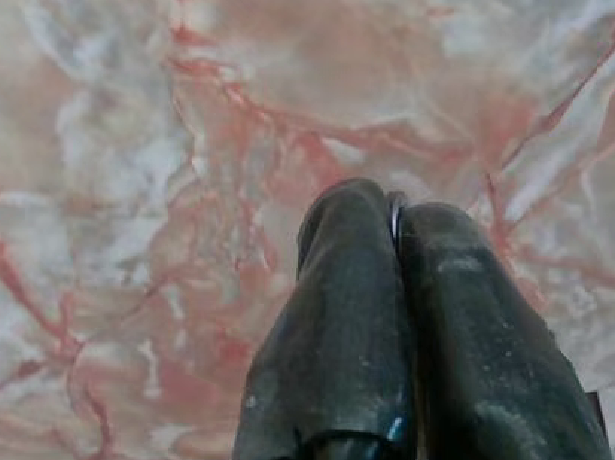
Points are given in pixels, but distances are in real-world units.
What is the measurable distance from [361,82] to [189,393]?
0.315 m

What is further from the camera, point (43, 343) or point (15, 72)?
point (43, 343)

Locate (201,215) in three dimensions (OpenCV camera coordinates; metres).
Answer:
(-0.068, -0.010, 0.395)

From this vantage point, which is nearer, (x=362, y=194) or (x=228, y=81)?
(x=362, y=194)

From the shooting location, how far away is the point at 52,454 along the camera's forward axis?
558 mm

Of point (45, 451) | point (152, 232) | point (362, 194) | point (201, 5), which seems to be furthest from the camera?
point (45, 451)

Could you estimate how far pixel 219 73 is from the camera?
33.0cm

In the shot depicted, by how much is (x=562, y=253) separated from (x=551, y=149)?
108 mm

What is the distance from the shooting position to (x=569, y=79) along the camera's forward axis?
35.7 centimetres

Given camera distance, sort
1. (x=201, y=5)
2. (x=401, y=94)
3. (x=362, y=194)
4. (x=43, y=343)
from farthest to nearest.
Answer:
(x=43, y=343) > (x=401, y=94) > (x=201, y=5) > (x=362, y=194)

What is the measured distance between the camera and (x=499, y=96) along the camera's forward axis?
14.14 inches

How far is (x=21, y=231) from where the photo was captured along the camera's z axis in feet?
1.270

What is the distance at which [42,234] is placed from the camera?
39.0cm

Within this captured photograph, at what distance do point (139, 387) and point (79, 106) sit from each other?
263 mm

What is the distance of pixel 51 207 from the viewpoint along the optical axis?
37.7cm

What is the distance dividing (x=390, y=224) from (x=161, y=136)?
290mm

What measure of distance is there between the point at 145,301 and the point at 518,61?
300 millimetres

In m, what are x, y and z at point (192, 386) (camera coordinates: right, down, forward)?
(-0.096, 0.131, 0.516)

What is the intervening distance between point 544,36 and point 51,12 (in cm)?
26.4

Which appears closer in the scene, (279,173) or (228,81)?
(228,81)

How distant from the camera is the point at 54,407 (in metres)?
0.510

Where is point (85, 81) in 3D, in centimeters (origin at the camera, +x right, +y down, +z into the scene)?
(-11.6, -7.9, 32.5)

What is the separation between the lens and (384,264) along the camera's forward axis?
0.225ft
